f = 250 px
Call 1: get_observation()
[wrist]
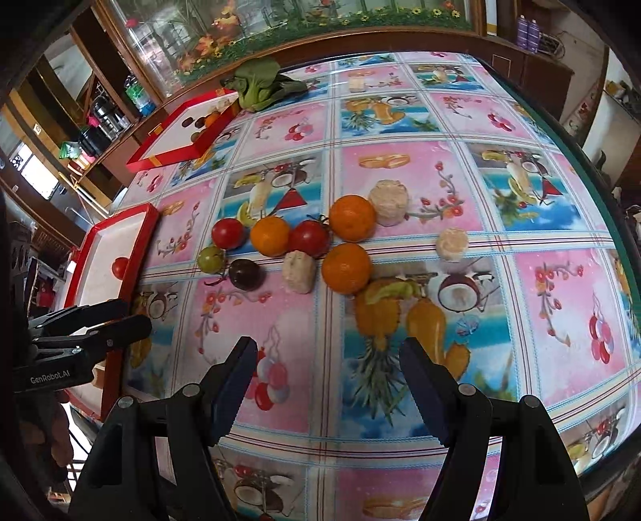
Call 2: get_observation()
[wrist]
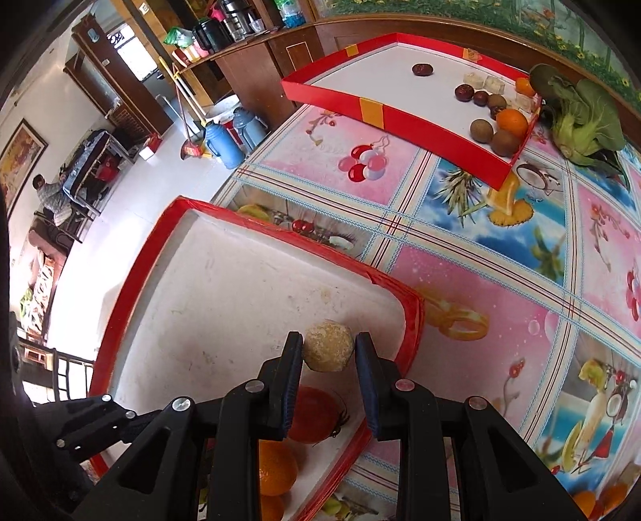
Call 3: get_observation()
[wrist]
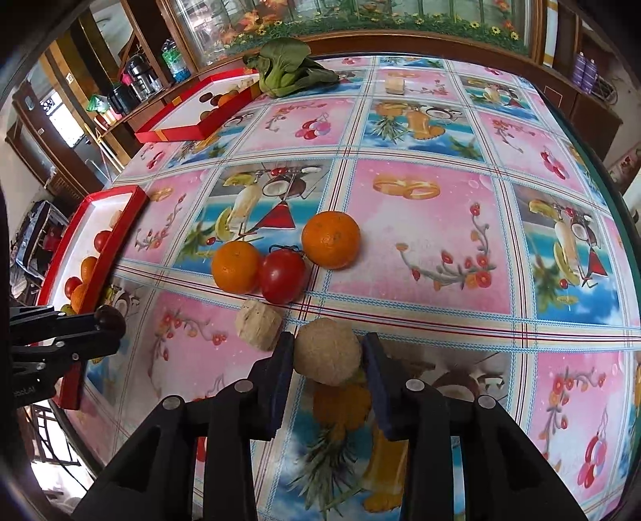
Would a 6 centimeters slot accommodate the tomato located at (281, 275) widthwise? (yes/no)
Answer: Yes.
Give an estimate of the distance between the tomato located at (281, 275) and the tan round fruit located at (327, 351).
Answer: 5.0 centimeters.
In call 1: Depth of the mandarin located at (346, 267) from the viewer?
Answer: 15.9 centimeters.
